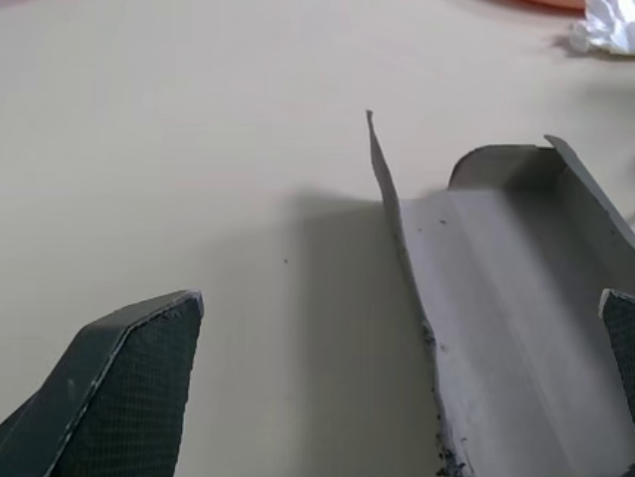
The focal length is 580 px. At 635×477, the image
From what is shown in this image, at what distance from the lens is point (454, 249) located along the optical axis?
0.771ft

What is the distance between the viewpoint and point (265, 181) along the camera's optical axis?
0.905 ft

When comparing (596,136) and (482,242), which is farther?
(596,136)

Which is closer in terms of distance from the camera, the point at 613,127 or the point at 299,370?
the point at 299,370

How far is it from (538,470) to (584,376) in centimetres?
4.3

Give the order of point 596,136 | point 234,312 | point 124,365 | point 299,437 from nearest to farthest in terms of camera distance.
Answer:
point 124,365
point 299,437
point 234,312
point 596,136

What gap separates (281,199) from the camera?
0.870 ft

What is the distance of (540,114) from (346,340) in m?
0.20

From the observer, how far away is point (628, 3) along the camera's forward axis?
39.4 cm

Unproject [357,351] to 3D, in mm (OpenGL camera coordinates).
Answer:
(14, -39, -201)

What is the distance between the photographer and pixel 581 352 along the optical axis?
20.0 cm

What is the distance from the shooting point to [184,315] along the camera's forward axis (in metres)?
0.10

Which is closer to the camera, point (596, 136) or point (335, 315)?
point (335, 315)

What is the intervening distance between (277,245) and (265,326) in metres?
0.04

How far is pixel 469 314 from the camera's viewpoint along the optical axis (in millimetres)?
211

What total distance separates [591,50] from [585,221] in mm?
214

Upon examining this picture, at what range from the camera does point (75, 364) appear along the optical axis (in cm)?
7.1

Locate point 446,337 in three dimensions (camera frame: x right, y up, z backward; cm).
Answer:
(4.5, -3.5, -20.3)

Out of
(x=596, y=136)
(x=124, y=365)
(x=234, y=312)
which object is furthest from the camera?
(x=596, y=136)

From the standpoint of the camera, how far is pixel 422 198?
0.26 m

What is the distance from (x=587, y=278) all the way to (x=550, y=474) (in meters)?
0.09

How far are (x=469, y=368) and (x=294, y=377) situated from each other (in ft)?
0.19

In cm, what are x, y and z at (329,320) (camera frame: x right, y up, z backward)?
(0.5, -3.0, -21.1)
